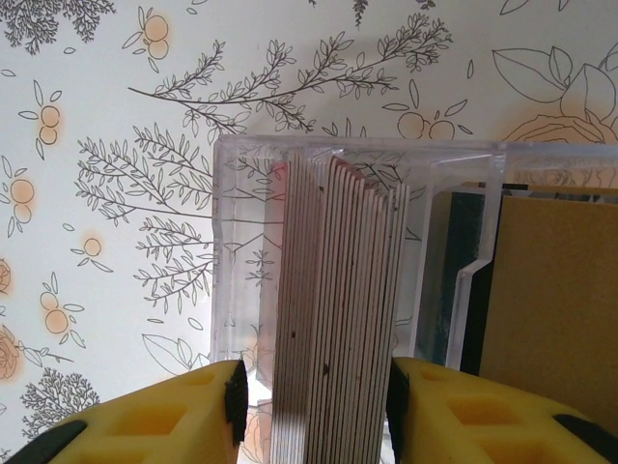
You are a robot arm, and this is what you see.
[request] The surface at column 214, row 407 to the surface at column 54, row 339, how far?
[reply] 150mm
[request] Is the surface at column 51, row 102 more in the foreground than the surface at column 165, row 408?
[reply] no
[request] what is distance of the surface at column 214, row 407 to the camera
[reply] 68mm
[request] Tell me the distance between the camera and the surface at column 108, row 158.
[reply] 157mm
[request] How far back is the surface at column 54, row 339 relative to the surface at column 553, row 33, as seen by the camera?
[reply] 57mm
[request] How far would I have to move to get from the surface at column 165, row 408 to the surface at column 553, row 33 in a straight line?
[reply] 149mm
